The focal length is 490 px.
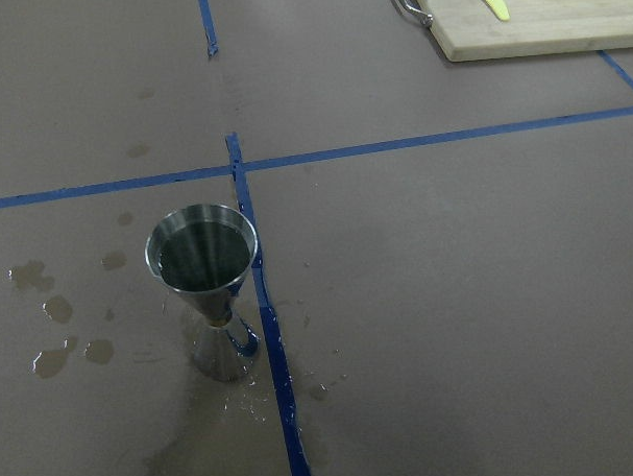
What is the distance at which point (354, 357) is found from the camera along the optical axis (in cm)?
30.6

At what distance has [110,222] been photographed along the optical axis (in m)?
0.356

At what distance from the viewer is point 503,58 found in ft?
1.632

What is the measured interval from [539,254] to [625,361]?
8.9 cm

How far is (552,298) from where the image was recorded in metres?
0.338

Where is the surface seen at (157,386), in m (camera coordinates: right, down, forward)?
(-0.095, 0.089, 0.290)

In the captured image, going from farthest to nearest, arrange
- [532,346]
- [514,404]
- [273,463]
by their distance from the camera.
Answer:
[532,346]
[514,404]
[273,463]

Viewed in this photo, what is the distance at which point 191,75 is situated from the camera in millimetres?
458

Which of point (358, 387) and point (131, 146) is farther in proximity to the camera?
point (131, 146)

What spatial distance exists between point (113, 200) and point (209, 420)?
185 millimetres

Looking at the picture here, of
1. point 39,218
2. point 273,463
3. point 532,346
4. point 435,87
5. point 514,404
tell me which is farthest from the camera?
point 435,87

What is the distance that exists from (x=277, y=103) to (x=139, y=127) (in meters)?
0.123

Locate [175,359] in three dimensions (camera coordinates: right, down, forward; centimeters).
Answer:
(-8.7, 7.5, 30.0)

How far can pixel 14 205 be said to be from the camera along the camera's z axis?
0.361 metres

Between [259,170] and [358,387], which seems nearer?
[358,387]

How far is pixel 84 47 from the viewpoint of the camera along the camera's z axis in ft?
1.560

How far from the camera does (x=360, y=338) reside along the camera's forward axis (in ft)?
1.030

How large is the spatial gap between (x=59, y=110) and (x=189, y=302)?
0.985 ft

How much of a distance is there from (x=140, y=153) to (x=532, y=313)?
322 millimetres

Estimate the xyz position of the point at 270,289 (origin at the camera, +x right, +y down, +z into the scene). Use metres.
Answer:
(-0.031, 0.035, 0.331)

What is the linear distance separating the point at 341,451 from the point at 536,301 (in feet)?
0.556

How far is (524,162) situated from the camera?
414 millimetres

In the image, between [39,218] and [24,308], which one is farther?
[39,218]
